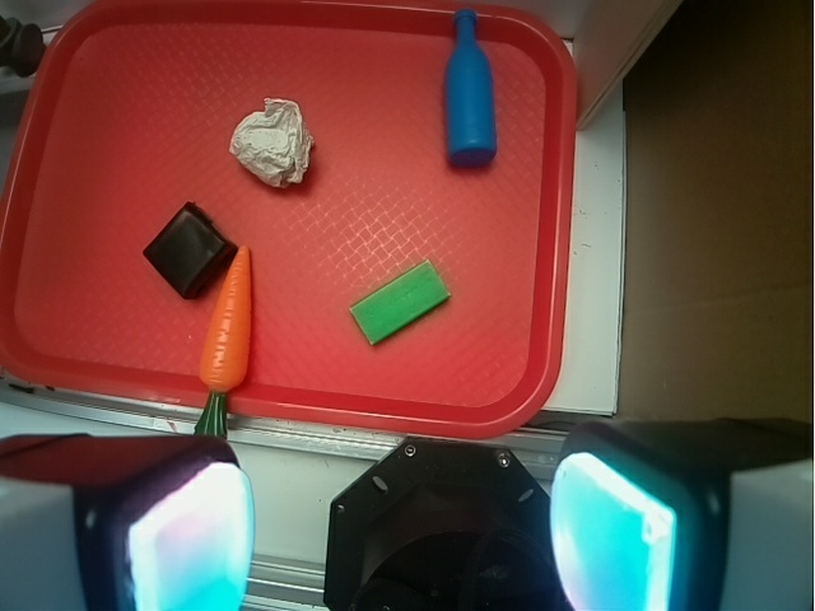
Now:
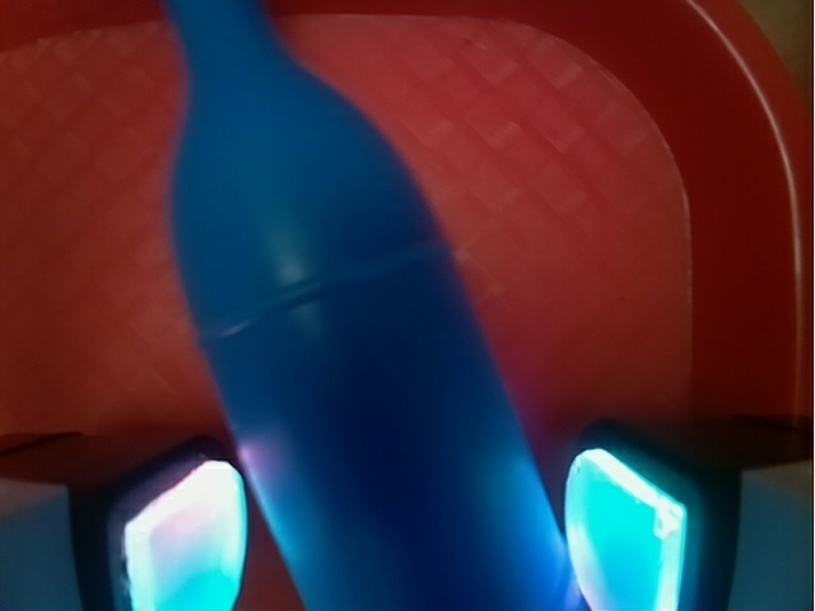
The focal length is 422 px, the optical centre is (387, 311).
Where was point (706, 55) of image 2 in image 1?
[546, 49]
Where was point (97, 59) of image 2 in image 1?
[403, 40]
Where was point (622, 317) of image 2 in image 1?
[525, 109]
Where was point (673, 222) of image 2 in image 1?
[541, 90]
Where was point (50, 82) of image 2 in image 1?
[390, 44]
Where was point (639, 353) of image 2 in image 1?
[529, 118]
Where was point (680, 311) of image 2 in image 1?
[541, 110]
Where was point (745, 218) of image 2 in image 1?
[554, 84]
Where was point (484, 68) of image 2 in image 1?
[496, 52]
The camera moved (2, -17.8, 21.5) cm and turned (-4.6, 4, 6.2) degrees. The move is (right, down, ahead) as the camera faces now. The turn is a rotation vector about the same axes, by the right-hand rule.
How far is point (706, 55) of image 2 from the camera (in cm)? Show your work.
Same point in image 1: (546, 49)
Lens distortion: too large to triangulate
Depth ≈ 6.1 cm
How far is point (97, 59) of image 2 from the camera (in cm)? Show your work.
Same point in image 1: (403, 40)
Lens distortion: too large to triangulate
Depth ≈ 6.9 cm
